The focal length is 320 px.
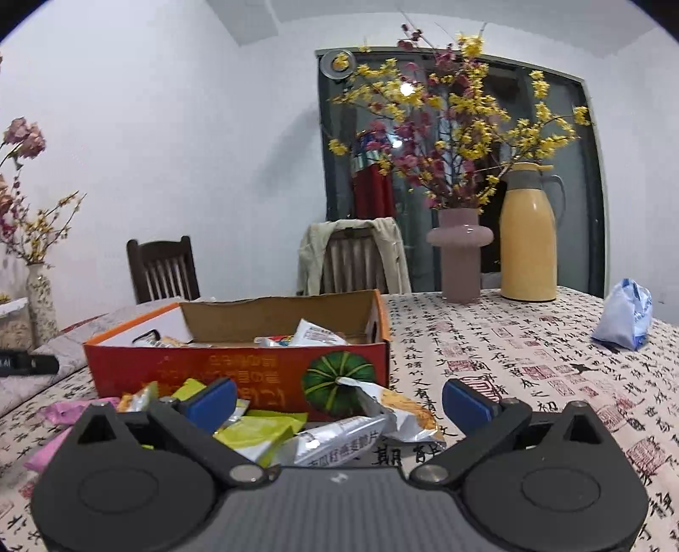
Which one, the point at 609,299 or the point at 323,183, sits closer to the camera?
the point at 609,299

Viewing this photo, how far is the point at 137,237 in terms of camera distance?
38.50 inches

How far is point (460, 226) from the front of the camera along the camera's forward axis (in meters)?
0.616

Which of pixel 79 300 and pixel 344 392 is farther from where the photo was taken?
pixel 79 300

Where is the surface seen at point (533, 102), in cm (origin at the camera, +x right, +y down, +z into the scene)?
(156.9, -166.3, 181.4)

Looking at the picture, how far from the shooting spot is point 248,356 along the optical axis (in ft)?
0.789

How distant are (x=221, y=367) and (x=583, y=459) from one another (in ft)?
0.819

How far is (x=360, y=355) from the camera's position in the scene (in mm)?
235

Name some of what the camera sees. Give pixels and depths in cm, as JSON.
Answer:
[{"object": "orange cardboard box", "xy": [238, 372], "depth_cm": 24.5}]

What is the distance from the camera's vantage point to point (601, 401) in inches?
8.24

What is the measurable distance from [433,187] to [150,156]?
111.9 centimetres

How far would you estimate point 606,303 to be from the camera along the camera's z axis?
12.62 inches

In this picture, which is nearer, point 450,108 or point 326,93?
point 450,108

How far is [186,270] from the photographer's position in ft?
4.225

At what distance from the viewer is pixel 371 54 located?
1.815 metres

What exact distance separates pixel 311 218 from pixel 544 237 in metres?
1.673

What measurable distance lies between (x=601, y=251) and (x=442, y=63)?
245.8cm

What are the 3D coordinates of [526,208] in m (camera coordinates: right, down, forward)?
(0.399, -0.211, 0.574)
